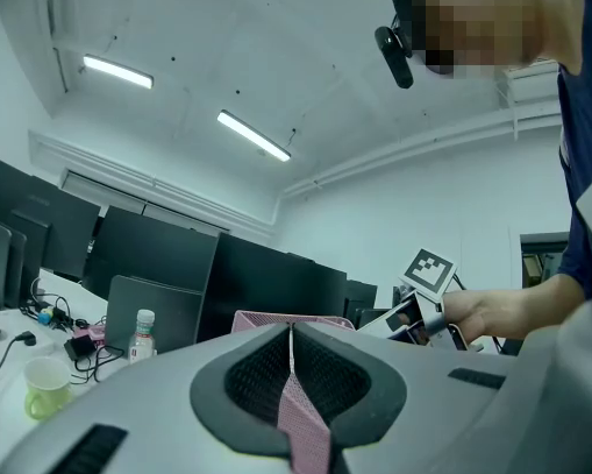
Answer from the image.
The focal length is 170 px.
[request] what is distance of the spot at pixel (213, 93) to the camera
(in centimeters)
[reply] 198.8 cm.
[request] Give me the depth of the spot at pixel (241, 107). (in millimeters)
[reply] 2236 mm.
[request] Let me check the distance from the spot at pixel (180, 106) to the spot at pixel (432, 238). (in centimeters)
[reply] 398.2 cm.
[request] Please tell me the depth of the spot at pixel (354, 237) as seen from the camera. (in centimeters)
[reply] 250.9 cm.
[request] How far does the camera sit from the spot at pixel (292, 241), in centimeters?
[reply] 344.1 cm.
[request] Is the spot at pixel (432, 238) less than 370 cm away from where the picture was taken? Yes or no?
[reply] Yes.
